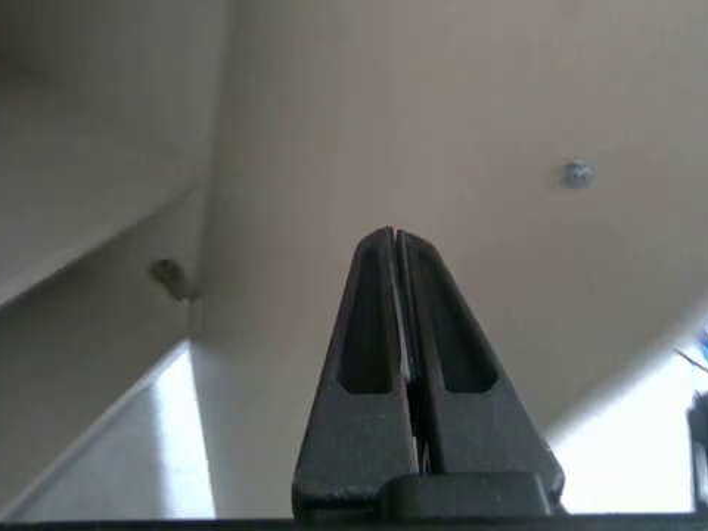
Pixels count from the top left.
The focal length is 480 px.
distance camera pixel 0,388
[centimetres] 54.7
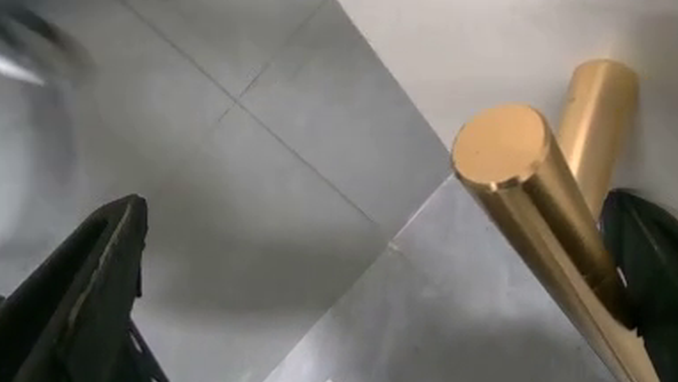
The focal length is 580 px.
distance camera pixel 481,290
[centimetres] 84.8
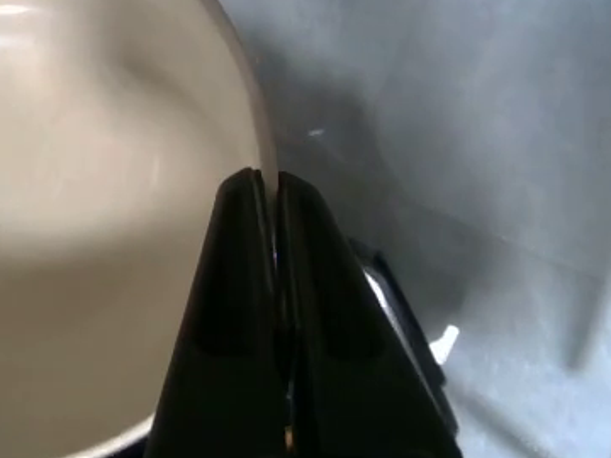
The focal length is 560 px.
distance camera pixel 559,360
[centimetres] 67.4
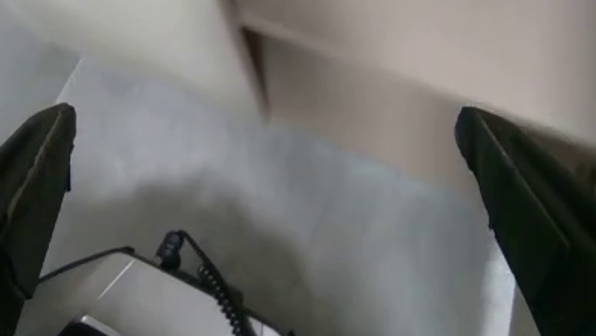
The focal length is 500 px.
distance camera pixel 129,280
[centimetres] 62.1
